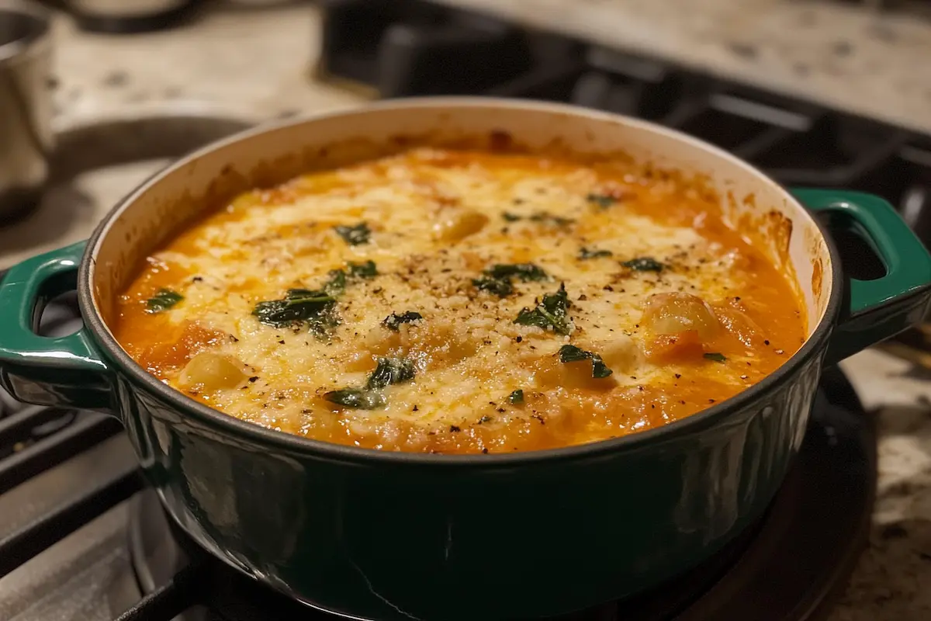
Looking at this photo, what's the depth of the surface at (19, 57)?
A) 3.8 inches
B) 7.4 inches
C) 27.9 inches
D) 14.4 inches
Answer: C
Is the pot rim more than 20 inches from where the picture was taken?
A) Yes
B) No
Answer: B
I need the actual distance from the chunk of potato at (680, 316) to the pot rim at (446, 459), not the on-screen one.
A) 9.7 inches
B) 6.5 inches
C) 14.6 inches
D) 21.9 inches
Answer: B
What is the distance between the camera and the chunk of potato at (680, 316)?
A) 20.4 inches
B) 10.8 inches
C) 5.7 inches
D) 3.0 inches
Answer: A
